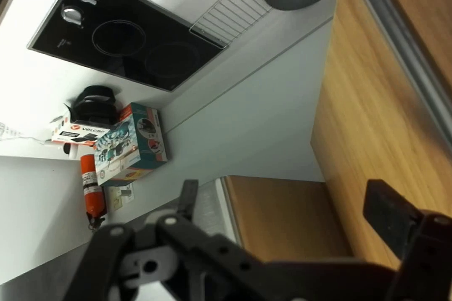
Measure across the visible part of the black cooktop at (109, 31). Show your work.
Actual span ≈ 49.4 cm
Endpoints: (50, 14), (208, 61)
Span in the image = sqrt((208 - 50)^2 + (61 - 14)^2) = 165 px
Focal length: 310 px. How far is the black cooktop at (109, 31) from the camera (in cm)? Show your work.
Depth = focal length * actual span / span in the image = 310 * 49.4 / 165 = 92.8 cm
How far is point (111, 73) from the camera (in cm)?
100.6
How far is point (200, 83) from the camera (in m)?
1.20
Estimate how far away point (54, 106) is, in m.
1.10
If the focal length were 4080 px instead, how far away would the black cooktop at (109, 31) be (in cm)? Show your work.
Depth = focal length * actual span / span in the image = 4080 * 49.4 / 165 = 1221.5 cm
